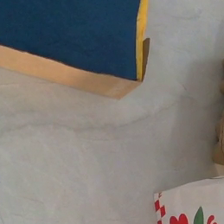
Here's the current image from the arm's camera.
Tell me the distance from the camera to the spot at pixel (40, 169).
About 13.8 inches.
Tell me the distance from the camera to the spot at pixel (196, 139).
About 17.6 inches.
Tell me the distance from the camera to the spot at pixel (104, 147).
About 15.3 inches.
Tell me the distance from the camera to the spot at pixel (169, 208).
About 14.4 inches.
Tell me the distance from the camera to the spot at pixel (31, 132).
About 14.1 inches.
Tell me the distance from the camera to the spot at pixel (187, 44).
About 19.2 inches.
quick q: the spot at pixel (155, 202) under 40 inches from the cam?
Yes.
How much is the distance from the spot at pixel (31, 132) to the spot at pixel (169, 208)?
About 6.6 inches.
